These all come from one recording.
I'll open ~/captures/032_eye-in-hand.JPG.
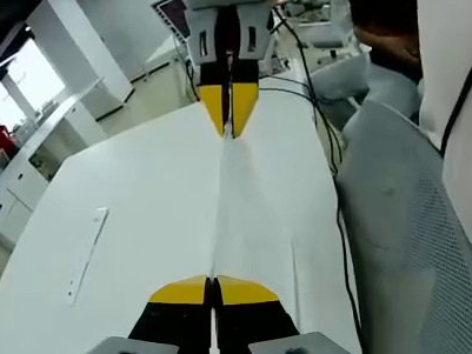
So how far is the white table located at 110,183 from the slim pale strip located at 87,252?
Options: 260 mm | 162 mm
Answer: 260 mm
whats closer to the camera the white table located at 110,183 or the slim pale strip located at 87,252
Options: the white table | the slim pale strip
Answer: the slim pale strip
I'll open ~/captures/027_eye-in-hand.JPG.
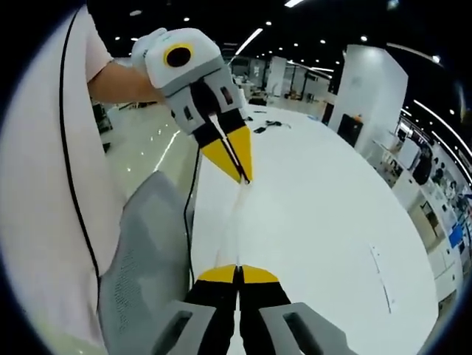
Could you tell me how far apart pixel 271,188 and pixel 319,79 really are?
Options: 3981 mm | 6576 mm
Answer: 6576 mm
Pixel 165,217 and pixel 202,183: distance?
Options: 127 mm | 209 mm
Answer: 209 mm
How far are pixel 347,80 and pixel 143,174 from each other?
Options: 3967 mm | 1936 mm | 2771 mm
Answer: 3967 mm
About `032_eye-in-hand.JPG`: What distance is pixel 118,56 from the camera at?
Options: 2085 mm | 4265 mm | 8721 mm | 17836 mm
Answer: 4265 mm
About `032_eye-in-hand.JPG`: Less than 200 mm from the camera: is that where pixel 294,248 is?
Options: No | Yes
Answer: No
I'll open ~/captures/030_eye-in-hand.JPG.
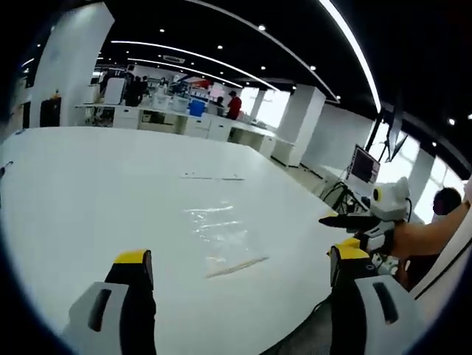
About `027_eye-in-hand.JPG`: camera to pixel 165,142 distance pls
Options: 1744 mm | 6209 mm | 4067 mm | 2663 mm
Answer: 2663 mm
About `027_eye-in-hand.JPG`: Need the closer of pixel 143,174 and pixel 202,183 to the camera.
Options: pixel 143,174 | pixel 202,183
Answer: pixel 202,183
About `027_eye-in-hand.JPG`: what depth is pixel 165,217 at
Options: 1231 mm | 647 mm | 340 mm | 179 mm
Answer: 340 mm
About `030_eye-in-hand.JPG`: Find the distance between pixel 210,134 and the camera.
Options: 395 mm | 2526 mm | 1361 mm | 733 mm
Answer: 2526 mm
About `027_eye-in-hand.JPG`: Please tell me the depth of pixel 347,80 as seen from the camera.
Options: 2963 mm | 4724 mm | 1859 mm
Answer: 1859 mm
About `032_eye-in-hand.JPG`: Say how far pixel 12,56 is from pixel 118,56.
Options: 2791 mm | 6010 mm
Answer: 2791 mm
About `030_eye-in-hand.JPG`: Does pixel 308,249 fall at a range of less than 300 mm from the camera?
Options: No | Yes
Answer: No
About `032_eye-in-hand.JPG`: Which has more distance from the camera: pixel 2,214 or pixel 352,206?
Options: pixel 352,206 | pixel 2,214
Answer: pixel 2,214
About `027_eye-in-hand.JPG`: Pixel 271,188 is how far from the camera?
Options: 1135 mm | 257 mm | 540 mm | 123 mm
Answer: 540 mm
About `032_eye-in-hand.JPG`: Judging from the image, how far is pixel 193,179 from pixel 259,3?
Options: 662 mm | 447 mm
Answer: 447 mm
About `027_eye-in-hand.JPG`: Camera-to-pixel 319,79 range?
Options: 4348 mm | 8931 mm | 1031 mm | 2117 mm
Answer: 4348 mm
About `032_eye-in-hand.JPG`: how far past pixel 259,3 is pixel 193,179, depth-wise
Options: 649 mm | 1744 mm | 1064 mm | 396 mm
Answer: 396 mm
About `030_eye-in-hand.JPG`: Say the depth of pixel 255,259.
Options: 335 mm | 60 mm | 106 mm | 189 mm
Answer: 335 mm
